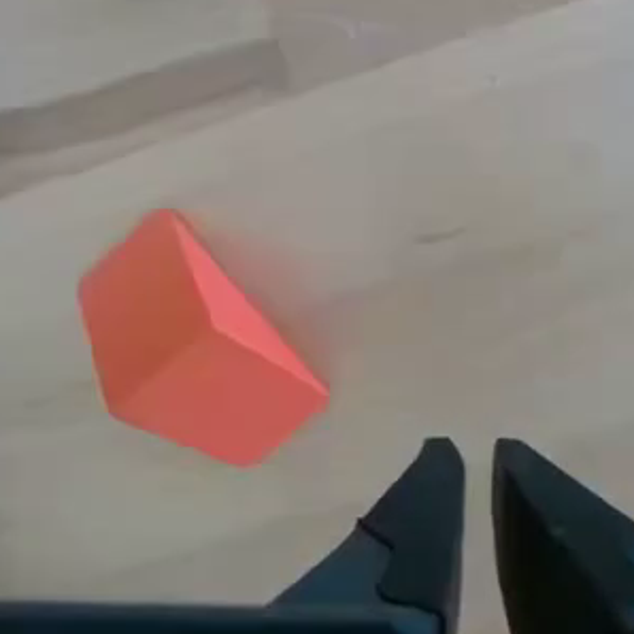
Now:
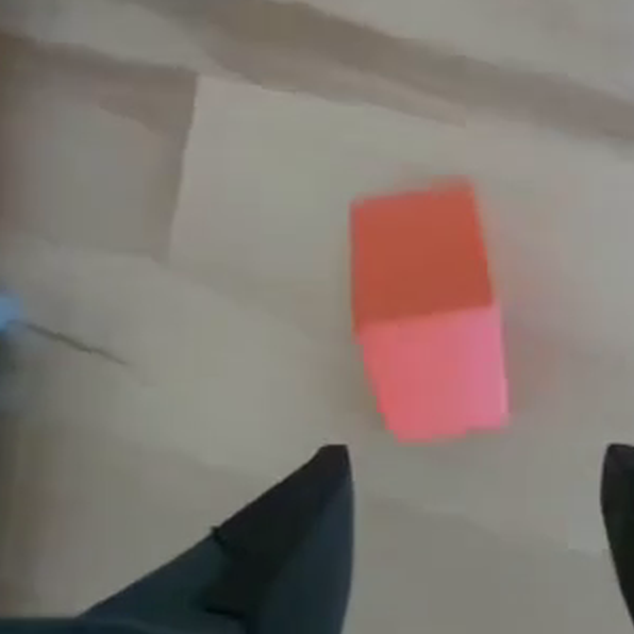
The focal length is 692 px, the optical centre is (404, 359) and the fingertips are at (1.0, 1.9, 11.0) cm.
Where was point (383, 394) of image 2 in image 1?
[193, 443]
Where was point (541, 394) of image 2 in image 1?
[344, 359]
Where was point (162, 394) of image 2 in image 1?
[33, 535]
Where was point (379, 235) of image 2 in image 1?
[107, 304]
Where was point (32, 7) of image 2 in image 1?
out of view
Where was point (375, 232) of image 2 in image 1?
[103, 303]
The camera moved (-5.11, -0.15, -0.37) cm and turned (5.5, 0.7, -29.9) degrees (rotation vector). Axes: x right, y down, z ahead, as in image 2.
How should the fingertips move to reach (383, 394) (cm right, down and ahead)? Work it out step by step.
In image 1: (193, 443)
Lens distortion: small
Corrected for the turn = (193, 443) rotated by (-5.5, -0.7, 29.9) degrees = (151, 388)
Disparity in x = 151 − 383 = -232 px
Pixels from centre = 151 − 404 = -253 px
Depth = (focal length × move right − pixels from centre × move ahead) / disparity = (692 × (-5.11) − (-253) × (-0.37)) / (-232) = (-3536.12 − 93.61) / (-232) = -3629.73 / (-232) = 15.6 cm
Right of the camera = (x − centre x) × depth / focal length = (383 − 404) × 15.6 / 692 = -0.5 cm
Down from the camera = (y − centre y) × depth / focal length = (394 − 359) × 15.6 / 692 = 0.8 cm
From the fingertips = (right, down, depth) − fingertips = (-0.5, 0.8, 15.6) − (1.0, 1.9, 11.0) = (-1.5, -1.1, 4.6) cm
If I closed now, would that point be between the fingertips? no
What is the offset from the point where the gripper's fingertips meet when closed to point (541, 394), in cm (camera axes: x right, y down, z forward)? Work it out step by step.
In image 1: (344, 359)
Lens distortion: small
Corrected for the turn = (344, 359) rotated by (-5.5, -0.7, 29.9) degrees = (327, 390)
Disparity in x = 327 − 541 = -214 px
Pixels from centre = 327 − 404 = -77 px
Depth = (focal length × move right − pixels from centre × move ahead) / disparity = (692 × (-5.11) − (-77) × (-0.37)) / (-214) = (-3536.12 − 28.49) / (-214) = -3564.61 / (-214) = 16.7 cm
Right of the camera = (x − centre x) × depth / focal length = (541 − 404) × 16.7 / 692 = 3.3 cm
Down from the camera = (y − centre y) × depth / focal length = (394 − 359) × 16.7 / 692 = 0.8 cm
From the fingertips = (right, down, depth) − fingertips = (3.3, 0.8, 16.7) − (1.0, 1.9, 11.0) = (2.3, -1.1, 5.7) cm
If I closed now, would that point be between the fingertips? no
